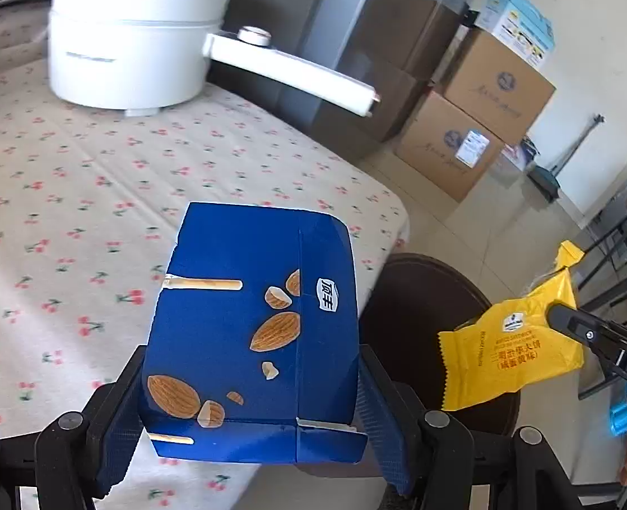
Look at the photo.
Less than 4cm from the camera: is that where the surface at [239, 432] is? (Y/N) N
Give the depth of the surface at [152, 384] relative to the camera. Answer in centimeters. 8.5cm
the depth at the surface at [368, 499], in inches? 18.4in
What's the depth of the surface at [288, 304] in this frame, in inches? 4.4in
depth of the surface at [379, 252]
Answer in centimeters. 33.5cm
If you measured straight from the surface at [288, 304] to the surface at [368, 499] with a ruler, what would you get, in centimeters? 54.0cm
